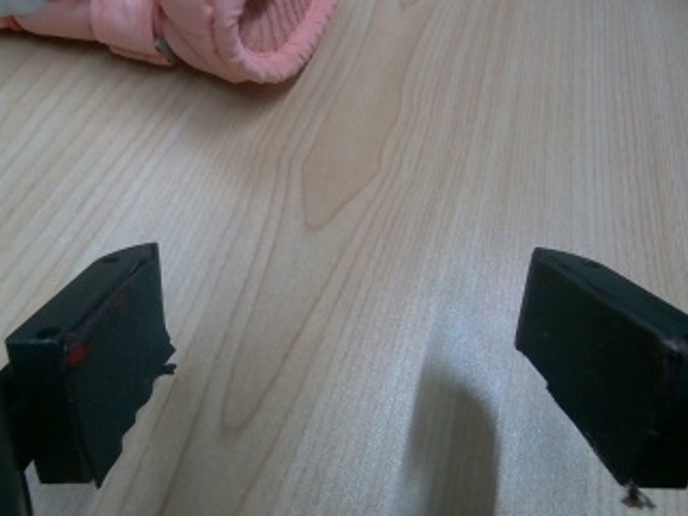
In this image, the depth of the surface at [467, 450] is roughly 4.1in.
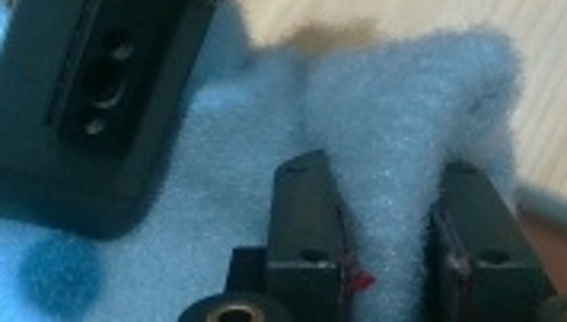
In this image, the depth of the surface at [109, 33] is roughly 3.5in.
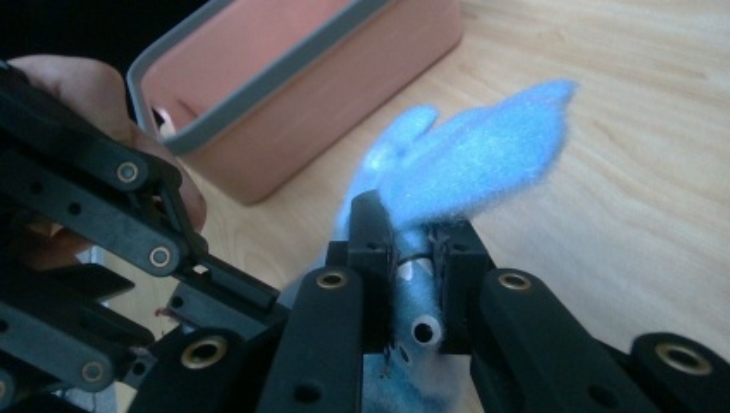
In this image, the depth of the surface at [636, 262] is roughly 6.9in.
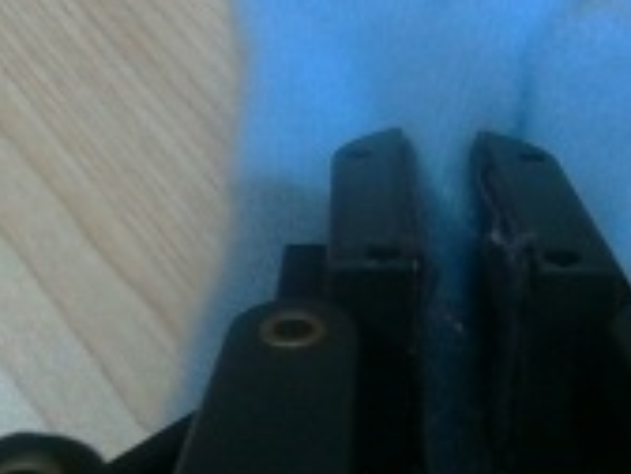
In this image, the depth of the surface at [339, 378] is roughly 2.5in.
